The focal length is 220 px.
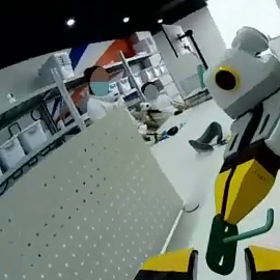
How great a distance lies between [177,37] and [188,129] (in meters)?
1.089

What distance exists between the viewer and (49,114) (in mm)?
3031

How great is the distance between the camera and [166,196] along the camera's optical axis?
0.630 m

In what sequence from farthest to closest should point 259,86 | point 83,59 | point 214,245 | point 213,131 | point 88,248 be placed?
1. point 83,59
2. point 213,131
3. point 88,248
4. point 259,86
5. point 214,245

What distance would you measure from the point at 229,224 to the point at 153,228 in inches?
17.71

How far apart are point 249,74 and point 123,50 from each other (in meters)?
5.022

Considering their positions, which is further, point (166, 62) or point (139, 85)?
point (166, 62)

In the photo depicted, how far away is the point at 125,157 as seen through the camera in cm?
56.3

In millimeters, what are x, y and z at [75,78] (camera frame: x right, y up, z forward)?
(-960, 835, 2933)

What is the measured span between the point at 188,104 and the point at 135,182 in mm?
1936

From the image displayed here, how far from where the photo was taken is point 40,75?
2936mm

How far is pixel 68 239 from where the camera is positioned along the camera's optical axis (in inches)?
14.89

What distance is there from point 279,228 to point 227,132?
70.4 cm

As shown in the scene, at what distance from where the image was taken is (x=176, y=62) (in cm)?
530.4

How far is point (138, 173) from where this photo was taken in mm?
581

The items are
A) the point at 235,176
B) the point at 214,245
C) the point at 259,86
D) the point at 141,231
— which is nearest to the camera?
the point at 214,245

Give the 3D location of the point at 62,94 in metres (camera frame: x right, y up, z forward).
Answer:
(-0.997, 0.540, 2.596)

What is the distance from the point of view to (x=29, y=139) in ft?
7.038

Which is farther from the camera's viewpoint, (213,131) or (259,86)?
(213,131)

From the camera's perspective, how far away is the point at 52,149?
2949mm

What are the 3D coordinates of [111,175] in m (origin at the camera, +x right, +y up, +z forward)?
(-0.070, -0.081, 0.512)

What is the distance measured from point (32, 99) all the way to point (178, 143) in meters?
2.042

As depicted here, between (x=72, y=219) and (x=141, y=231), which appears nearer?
(x=72, y=219)
